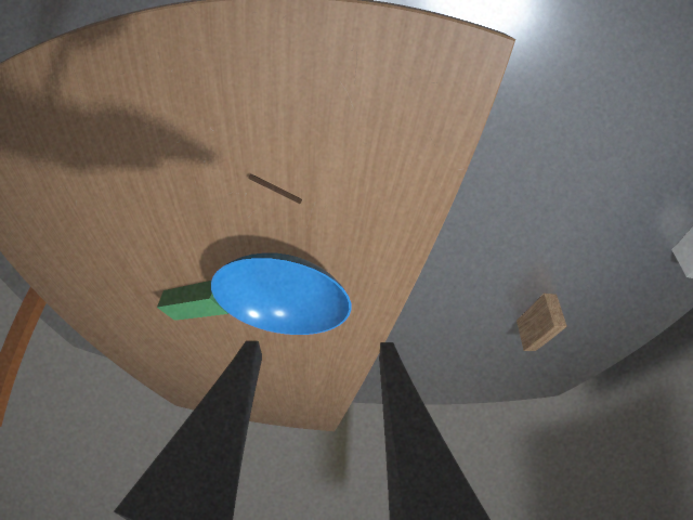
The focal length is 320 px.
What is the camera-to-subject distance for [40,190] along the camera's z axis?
11.70 inches

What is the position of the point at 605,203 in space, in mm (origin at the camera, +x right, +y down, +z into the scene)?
(1397, -306, 1279)

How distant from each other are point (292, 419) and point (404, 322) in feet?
4.032

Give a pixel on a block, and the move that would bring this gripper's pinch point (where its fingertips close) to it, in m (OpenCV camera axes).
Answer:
(190, 301), offset (-0.221, 0.021, 0.290)

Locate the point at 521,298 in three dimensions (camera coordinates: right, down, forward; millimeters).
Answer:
(1248, 274, 2007)

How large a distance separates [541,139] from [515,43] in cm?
43.5

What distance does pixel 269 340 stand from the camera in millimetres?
597

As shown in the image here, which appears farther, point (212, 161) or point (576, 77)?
point (576, 77)

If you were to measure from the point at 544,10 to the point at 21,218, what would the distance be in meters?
1.496

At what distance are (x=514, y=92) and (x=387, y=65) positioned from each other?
3.491ft

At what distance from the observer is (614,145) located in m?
1.018

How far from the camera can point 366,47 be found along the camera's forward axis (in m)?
0.195

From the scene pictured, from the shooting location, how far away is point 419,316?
2234 millimetres

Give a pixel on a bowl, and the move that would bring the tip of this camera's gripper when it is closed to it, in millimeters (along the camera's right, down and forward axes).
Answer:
(280, 294), offset (-83, 9, 311)

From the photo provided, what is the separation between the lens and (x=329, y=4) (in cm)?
17.0

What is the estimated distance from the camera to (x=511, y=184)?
128.1 centimetres

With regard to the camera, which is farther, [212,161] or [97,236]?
[97,236]

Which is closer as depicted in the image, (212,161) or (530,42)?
(212,161)

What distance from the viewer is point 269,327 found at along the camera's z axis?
1.538ft
